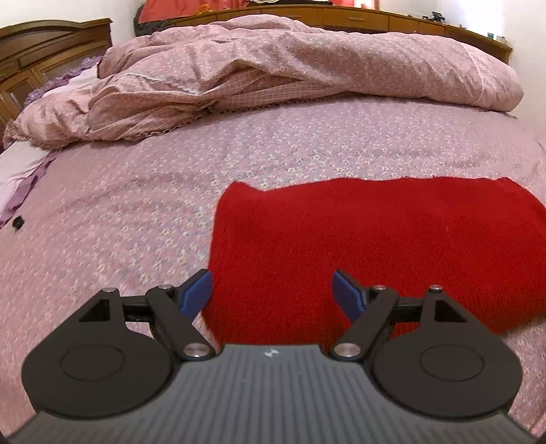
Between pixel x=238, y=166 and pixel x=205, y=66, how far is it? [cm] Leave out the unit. 30
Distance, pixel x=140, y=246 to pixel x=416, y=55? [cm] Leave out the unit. 72
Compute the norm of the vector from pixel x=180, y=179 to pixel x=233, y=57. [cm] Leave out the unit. 29
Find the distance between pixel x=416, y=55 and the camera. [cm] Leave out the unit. 48
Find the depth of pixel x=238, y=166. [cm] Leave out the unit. 39
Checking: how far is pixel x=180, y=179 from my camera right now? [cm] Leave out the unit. 36
